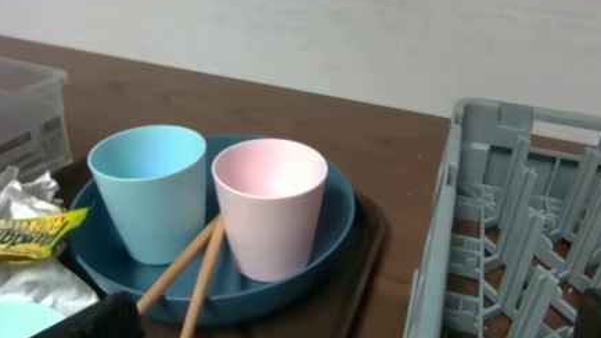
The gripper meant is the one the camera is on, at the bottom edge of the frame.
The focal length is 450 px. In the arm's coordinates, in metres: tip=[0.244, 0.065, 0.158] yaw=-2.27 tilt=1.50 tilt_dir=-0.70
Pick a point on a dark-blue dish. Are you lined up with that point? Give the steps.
Dark-blue dish: pixel (330, 218)
Spot straight below the gripper: below the picture
Error right in the picture ≈ -0.009 m
Error up in the picture ≈ 0.230 m
Picture right, in the arm's axes = (cos(yaw), sin(yaw)) = (cos(-2.27), sin(-2.27)) = (-0.644, -0.765)
Picture up, in the arm's axes = (-sin(yaw), cos(yaw)) = (0.765, -0.644)
Move = error right · picture right + error up · picture up = -0.009 · (-0.644, -0.765) + 0.230 · (0.765, -0.644) = (0.182, -0.141) m
Target = tip + move = (0.244, 0.065) + (0.182, -0.141) = (0.426, -0.076) m
Distance to move = √(0.182² + (-0.141)²) = 0.230 m
Lined up (within 0.02 m)? 0.230 ≥ 0.02, so no
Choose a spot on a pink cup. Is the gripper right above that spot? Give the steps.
Pink cup: pixel (267, 207)
Spot straight below the gripper: below the picture
Error right in the picture ≈ -0.045 m
Error up in the picture ≈ 0.156 m
Picture right, in the arm's axes = (cos(yaw), sin(yaw)) = (cos(-2.27), sin(-2.27)) = (-0.644, -0.765)
Picture up, in the arm's axes = (-sin(yaw), cos(yaw)) = (0.765, -0.644)
Move = error right · picture right + error up · picture up = -0.045 · (-0.644, -0.765) + 0.156 · (0.765, -0.644) = (0.148, -0.066) m
Target = tip + move = (0.244, 0.065) + (0.148, -0.066) = (0.392, -0.001) m
Distance to move = √(0.148² + (-0.066)²) = 0.162 m
Lined up (within 0.02 m)? 0.162 ≥ 0.02, so no
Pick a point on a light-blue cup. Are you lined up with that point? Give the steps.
Light-blue cup: pixel (147, 189)
Spot straight below the gripper: below the picture
Error right in the picture ≈ -0.121 m
Error up in the picture ≈ 0.169 m
Picture right, in the arm's axes = (cos(yaw), sin(yaw)) = (cos(-2.27), sin(-2.27)) = (-0.644, -0.765)
Picture up, in the arm's axes = (-sin(yaw), cos(yaw)) = (0.765, -0.644)
Move = error right · picture right + error up · picture up = -0.121 · (-0.644, -0.765) + 0.169 · (0.765, -0.644) = (0.207, -0.016) m
Target = tip + move = (0.244, 0.065) + (0.207, -0.016) = (0.451, 0.049) m
Distance to move = √(0.207² + (-0.016)²) = 0.208 m
Lined up (within 0.02 m)? 0.208 ≥ 0.02, so no
